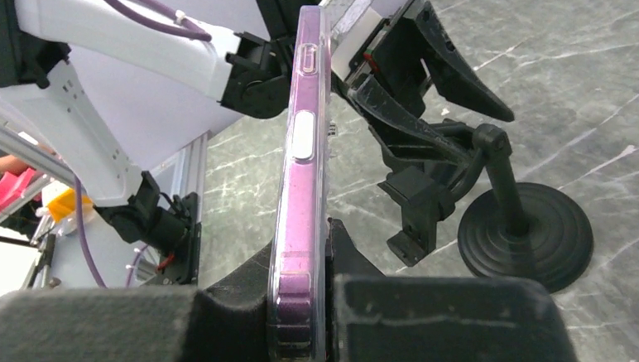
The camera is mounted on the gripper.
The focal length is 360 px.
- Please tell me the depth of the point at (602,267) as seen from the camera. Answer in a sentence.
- The z-distance from the camera to the point at (602,267) is 28.4 cm.
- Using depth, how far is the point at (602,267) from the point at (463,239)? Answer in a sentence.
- A string stretched from the point at (602,267) to the point at (463,239) would measure 11.3 cm.
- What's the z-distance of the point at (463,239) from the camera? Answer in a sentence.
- The distance between the camera and the point at (463,239) comes out to 35.3 cm.
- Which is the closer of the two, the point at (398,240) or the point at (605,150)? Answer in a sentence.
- Depth-wise, of the point at (398,240) and the point at (605,150), the nearer is the point at (398,240).
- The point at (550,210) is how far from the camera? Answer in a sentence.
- From the lens, the point at (550,210) is about 31.9 cm away.
